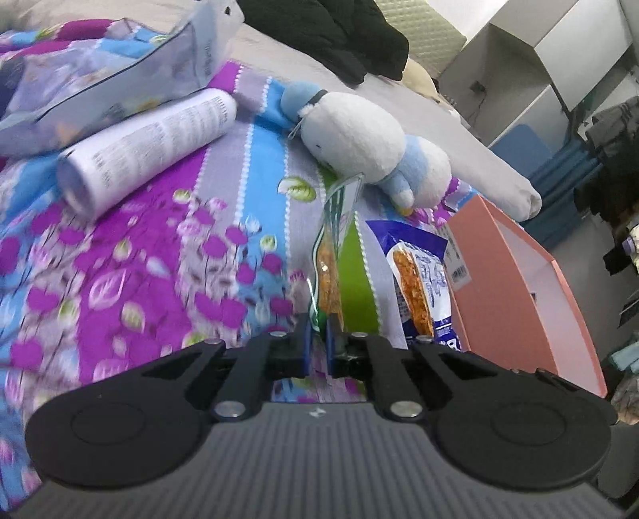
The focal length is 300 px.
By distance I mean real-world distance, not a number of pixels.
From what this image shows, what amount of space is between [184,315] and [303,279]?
12.1 cm

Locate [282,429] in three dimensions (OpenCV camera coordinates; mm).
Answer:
(-8, 37, 54)

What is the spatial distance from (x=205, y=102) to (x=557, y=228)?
2676mm

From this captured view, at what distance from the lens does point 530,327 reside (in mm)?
231

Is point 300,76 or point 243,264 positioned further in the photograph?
point 300,76

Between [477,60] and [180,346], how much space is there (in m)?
2.398

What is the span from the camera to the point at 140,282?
0.540 ft

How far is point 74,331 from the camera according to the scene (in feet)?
0.415

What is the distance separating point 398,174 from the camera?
0.378 metres

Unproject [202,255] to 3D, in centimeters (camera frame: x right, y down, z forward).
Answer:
(-9.1, 0.3, 22.2)

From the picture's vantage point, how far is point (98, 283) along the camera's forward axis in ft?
0.499

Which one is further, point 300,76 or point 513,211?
point 513,211

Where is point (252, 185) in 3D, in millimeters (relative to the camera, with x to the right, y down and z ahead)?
(-69, -68, 296)

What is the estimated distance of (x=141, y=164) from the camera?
0.640 ft

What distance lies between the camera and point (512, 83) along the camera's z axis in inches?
62.30

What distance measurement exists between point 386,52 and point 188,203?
0.736 metres

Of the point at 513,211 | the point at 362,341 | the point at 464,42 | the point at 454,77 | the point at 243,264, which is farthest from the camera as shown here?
the point at 454,77

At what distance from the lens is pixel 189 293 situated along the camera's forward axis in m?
0.194

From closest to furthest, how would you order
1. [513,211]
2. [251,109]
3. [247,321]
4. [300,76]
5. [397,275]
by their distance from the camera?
1. [397,275]
2. [247,321]
3. [251,109]
4. [300,76]
5. [513,211]

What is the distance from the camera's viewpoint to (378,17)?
0.633 metres

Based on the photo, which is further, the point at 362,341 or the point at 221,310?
the point at 221,310

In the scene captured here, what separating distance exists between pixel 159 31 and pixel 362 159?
1.121 ft

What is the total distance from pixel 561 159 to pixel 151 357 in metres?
2.879
